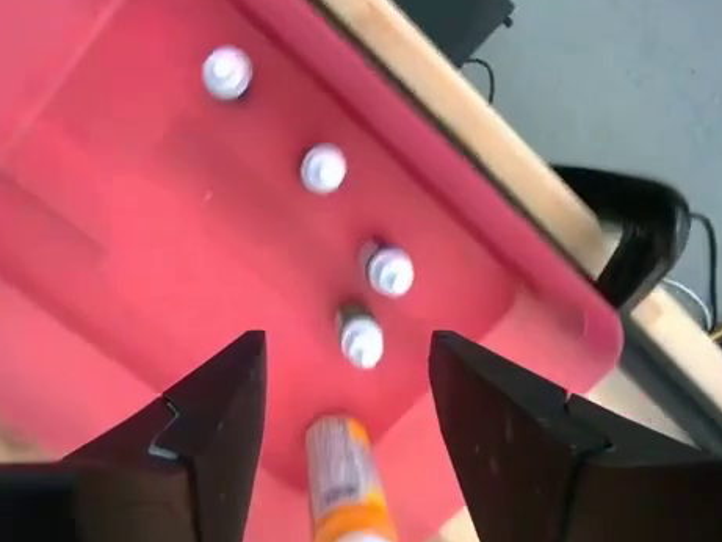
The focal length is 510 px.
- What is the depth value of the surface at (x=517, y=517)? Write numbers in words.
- three inches
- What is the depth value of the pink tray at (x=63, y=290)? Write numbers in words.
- nine inches
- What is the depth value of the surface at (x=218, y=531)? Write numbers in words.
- three inches
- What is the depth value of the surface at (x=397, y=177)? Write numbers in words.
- ten inches
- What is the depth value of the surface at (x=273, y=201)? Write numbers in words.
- nine inches
